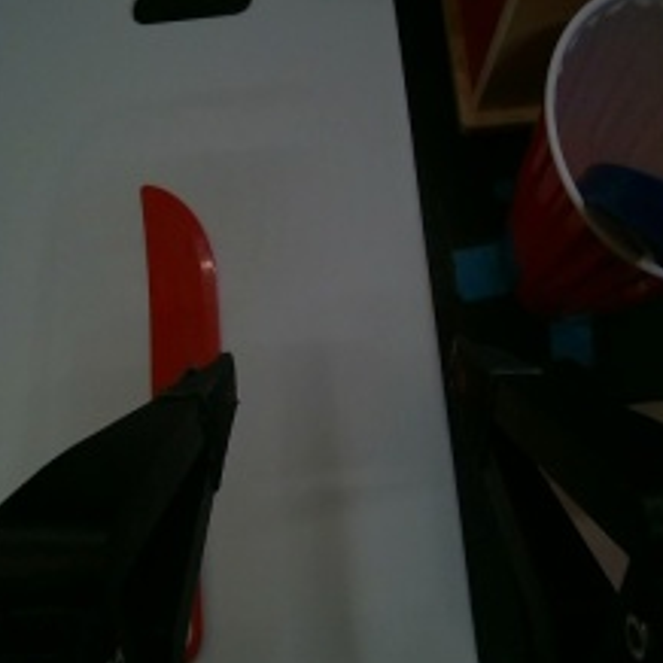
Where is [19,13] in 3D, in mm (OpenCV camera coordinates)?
(-209, -160, 308)

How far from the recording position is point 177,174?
28.5cm

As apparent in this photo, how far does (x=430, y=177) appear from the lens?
292mm

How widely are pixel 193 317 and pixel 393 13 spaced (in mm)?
205

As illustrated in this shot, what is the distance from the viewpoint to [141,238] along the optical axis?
10.81 inches

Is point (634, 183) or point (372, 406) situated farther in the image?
point (372, 406)

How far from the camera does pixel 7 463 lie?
244mm

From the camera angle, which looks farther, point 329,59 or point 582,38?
point 329,59

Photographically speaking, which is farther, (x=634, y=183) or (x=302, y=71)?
(x=302, y=71)

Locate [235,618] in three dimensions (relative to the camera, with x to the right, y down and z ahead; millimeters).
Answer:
(-46, 104, 233)

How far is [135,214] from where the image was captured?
0.278 metres

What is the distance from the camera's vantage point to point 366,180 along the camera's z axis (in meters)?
0.290

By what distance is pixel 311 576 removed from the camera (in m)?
0.239

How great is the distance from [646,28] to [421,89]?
132 mm

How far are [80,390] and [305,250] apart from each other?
13.6 cm

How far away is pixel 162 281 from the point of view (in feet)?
0.873

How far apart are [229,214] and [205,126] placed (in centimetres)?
5.0

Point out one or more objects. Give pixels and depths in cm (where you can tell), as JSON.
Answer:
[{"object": "red cup", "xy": [548, 232]}, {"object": "red knife", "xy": [187, 323], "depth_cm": 26.1}, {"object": "white cutting board", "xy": [275, 263], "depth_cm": 27.5}]
